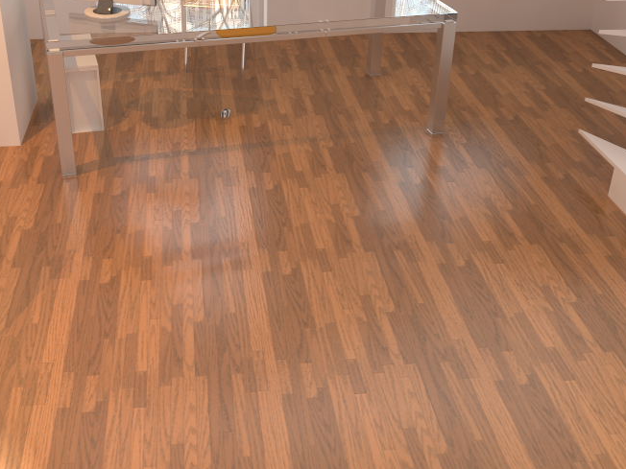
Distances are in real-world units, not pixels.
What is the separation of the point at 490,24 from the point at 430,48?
71 centimetres

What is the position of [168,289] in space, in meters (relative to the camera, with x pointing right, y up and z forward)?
(-0.62, -0.24, 3.66)

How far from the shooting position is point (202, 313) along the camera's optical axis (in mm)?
3525

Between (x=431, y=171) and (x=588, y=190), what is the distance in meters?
0.83

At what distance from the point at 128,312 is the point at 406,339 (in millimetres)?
1144

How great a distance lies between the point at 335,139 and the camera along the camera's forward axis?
503cm

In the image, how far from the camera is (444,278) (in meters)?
3.81

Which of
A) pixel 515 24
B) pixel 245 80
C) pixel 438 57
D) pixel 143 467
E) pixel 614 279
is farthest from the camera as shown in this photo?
pixel 515 24

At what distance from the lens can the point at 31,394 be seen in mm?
3071

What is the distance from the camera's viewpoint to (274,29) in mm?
4459

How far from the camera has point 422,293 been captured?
3709mm

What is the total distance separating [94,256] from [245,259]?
0.69 m

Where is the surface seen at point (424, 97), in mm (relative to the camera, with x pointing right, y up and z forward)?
(740, 910, 5637)

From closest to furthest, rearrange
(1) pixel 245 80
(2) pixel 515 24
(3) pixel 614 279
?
(3) pixel 614 279 → (1) pixel 245 80 → (2) pixel 515 24

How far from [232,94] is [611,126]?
7.89ft

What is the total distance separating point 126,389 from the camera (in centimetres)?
311

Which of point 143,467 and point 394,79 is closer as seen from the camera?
point 143,467

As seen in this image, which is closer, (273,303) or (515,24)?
(273,303)

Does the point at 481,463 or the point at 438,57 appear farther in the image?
the point at 438,57

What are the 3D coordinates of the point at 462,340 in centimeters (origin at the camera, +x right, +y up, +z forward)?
(59, -42, 344)

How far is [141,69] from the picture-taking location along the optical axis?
5916 mm

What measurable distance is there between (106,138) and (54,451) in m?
2.48

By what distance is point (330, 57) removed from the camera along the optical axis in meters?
6.26
